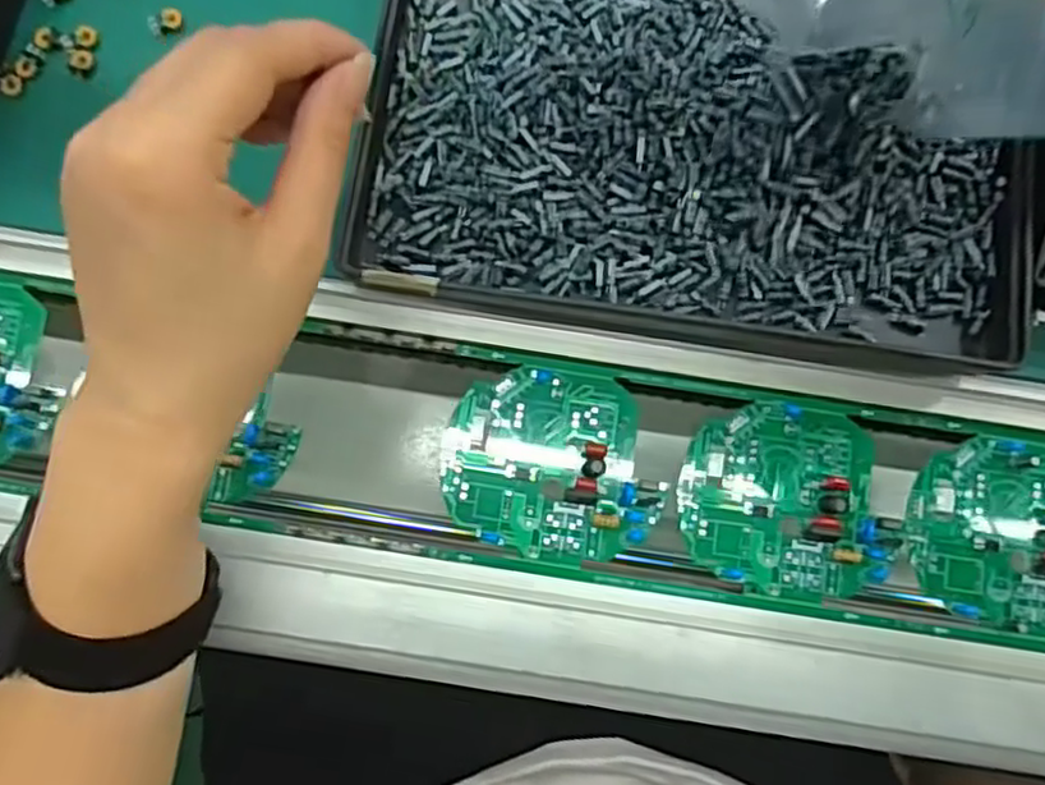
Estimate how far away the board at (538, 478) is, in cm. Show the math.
Edges: (440, 490), (666, 490)
Actual size ~ 10.0 cm
Apparent size = 666 - 440 = 226 px
Focal length ~ 830 px
Distance from the camera = focal length * actual size / apparent size = 830 * 10.0 / 226 = 36.7 cm
